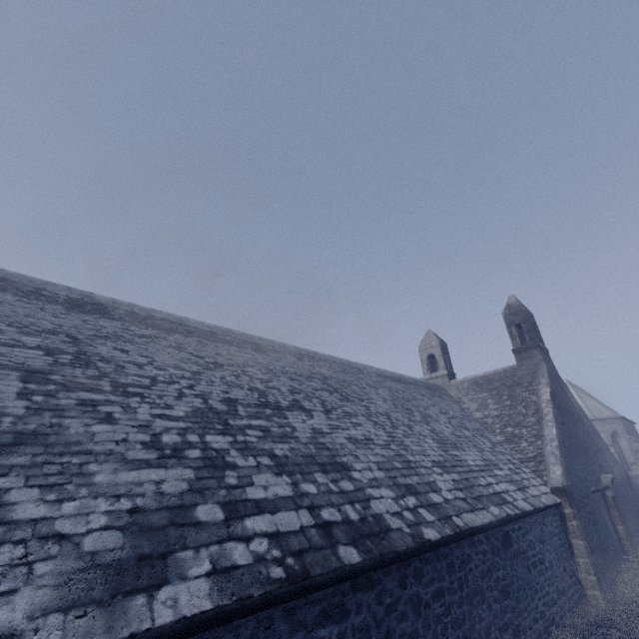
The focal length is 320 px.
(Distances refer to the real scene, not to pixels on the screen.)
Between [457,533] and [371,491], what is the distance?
1760 mm

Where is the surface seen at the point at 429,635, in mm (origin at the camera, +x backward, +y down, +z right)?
(-4871, 4818, 1682)

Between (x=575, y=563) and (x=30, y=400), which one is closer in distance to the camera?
(x=30, y=400)

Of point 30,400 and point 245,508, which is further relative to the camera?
point 30,400

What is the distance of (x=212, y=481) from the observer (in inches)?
176

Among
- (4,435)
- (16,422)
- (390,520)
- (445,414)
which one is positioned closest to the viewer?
(4,435)

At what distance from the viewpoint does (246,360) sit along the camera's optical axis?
10.1m

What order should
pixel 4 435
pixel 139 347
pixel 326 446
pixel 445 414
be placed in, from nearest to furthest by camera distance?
pixel 4 435 < pixel 326 446 < pixel 139 347 < pixel 445 414

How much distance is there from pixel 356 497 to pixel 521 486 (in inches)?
288

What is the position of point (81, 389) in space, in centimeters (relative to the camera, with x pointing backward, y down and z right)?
(-528, 116, -393)

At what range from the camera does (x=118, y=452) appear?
4.29 metres

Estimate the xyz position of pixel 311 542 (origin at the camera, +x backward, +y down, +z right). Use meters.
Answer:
(-4.23, 2.96, -0.11)

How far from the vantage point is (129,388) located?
588 centimetres

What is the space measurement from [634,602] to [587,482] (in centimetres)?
445

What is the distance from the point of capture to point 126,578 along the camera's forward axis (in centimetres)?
292

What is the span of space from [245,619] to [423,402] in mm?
12433

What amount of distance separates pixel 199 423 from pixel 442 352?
19380mm

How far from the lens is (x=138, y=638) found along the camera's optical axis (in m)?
2.58

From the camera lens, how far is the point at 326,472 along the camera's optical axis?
5.92 metres

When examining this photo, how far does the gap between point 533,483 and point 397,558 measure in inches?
339

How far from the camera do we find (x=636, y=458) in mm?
29812

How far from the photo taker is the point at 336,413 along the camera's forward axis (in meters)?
8.87

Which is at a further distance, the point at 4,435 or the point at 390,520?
the point at 390,520
